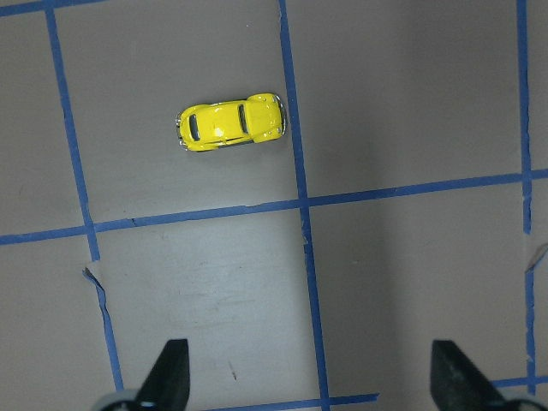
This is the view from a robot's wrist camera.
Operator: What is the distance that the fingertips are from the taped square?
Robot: 31.6cm
